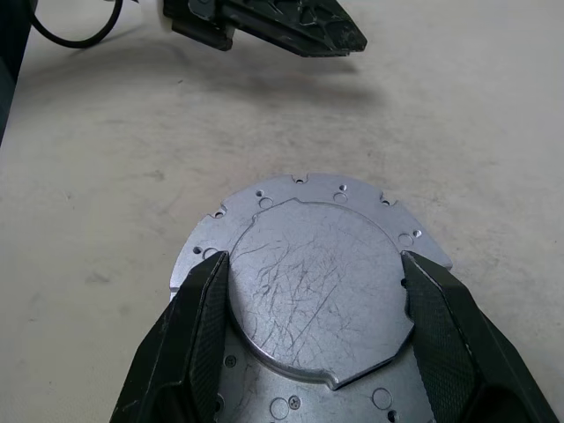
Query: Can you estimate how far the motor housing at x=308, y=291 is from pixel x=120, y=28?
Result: 26.0 cm
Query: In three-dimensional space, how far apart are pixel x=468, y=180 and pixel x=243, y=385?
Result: 14.2 cm
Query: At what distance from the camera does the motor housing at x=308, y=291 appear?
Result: 10.0 cm
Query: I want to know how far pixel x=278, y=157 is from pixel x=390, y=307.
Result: 10.3 cm
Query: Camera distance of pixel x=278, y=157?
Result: 17.9 cm
